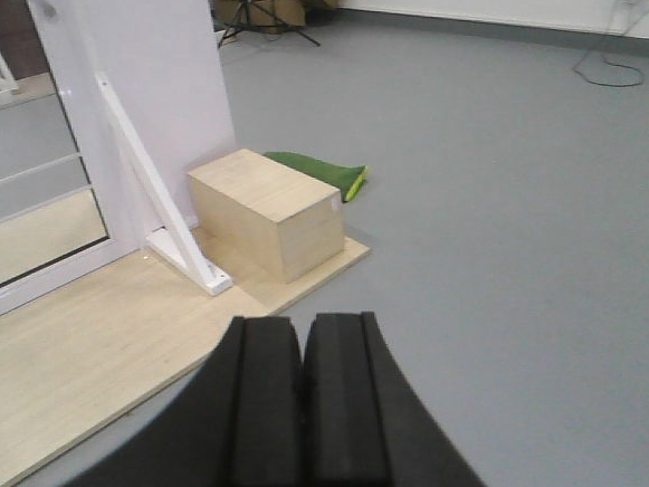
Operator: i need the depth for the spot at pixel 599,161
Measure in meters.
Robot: 2.065 m.
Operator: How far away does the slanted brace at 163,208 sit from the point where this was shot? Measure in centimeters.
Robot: 154.7 cm.
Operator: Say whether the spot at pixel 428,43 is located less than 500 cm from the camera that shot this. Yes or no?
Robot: Yes.
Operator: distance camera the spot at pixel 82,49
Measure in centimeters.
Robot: 146.8 cm.
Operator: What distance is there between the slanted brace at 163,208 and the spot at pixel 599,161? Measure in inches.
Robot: 61.6 in.
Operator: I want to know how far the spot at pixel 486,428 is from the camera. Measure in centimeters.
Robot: 116.2 cm.
